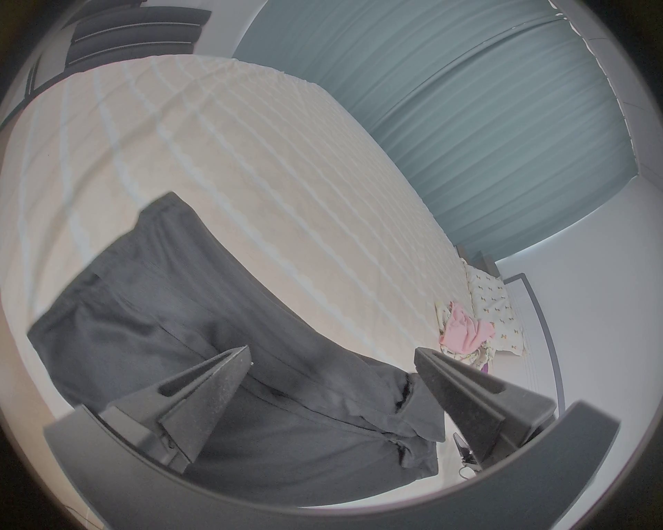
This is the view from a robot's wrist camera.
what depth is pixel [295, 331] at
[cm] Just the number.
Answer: 17.6
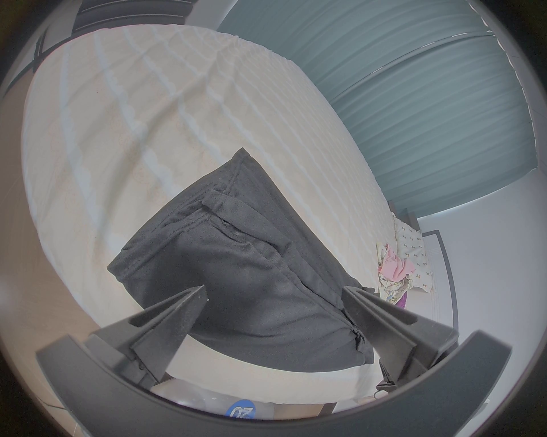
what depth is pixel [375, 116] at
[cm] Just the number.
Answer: 104.2
